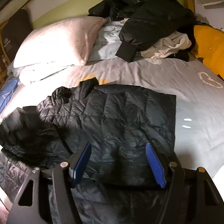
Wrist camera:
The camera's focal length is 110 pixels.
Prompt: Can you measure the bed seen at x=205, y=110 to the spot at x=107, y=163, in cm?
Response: ~28.2 centimeters

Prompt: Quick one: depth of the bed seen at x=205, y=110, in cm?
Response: ~20.4 centimeters

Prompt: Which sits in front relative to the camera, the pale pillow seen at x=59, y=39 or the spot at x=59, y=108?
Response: The spot at x=59, y=108

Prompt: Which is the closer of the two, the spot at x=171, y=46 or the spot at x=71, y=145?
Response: The spot at x=71, y=145

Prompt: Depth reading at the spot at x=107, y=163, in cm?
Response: ~16.6 centimeters

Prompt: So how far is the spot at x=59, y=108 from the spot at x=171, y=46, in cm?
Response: ~58.6 centimeters

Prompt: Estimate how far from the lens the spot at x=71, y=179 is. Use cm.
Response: ~6.2 centimeters

